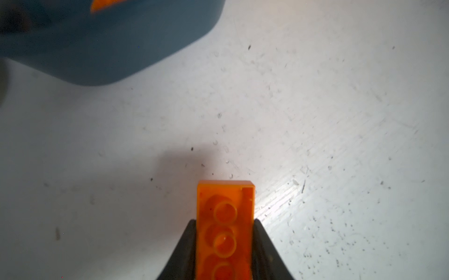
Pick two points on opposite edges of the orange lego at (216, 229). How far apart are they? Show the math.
Actual size ≈ 2.9 cm
Endpoints: (196, 229), (252, 231)
Apparent size = sqrt((252 - 196)^2 + (231 - 229)^2) = 56 px
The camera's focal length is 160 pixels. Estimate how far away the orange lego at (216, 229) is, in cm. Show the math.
Distance from the camera = focal length * actual size / apparent size = 160 * 2.9 / 56 = 8.3 cm
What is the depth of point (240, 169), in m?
0.132
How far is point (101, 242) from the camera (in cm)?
11.1
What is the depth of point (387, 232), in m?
0.151
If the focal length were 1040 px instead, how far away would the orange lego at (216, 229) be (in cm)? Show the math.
Distance from the camera = focal length * actual size / apparent size = 1040 * 2.9 / 56 = 53.9 cm
